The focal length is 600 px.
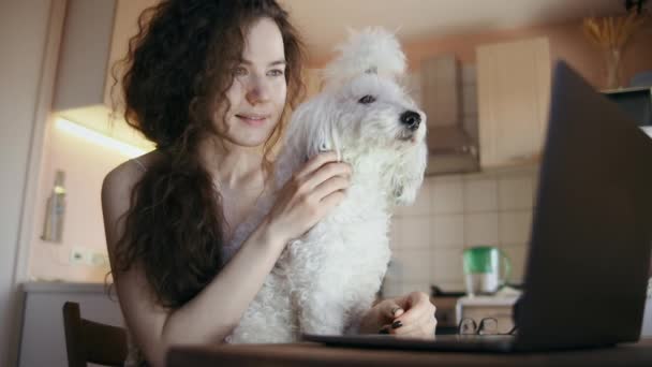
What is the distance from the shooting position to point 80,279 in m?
3.00

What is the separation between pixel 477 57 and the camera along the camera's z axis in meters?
3.62

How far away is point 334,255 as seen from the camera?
907mm

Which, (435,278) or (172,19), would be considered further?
(435,278)

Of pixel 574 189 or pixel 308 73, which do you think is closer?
pixel 574 189

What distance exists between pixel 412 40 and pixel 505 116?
102cm

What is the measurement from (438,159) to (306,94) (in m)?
2.15

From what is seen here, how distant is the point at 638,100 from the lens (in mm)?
2984

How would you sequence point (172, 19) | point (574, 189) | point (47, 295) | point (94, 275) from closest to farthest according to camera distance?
point (574, 189), point (172, 19), point (47, 295), point (94, 275)

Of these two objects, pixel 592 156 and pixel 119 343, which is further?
pixel 119 343

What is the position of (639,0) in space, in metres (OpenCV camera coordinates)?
(1.75, -1.02, 3.33)

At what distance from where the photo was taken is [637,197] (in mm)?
521

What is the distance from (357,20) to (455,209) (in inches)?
54.3

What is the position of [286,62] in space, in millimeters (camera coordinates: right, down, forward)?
(-89, -274, 1356)

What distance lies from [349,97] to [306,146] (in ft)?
0.40

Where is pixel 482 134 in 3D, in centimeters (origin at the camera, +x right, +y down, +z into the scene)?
(91, -29, 350)

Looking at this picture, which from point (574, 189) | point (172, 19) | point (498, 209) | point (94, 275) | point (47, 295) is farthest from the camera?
point (498, 209)

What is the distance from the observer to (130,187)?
109 cm

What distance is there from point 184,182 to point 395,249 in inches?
117

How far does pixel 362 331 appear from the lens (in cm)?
94

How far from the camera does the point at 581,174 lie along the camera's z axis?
0.41 m

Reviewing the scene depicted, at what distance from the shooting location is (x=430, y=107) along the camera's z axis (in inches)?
151

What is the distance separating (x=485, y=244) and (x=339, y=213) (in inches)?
114
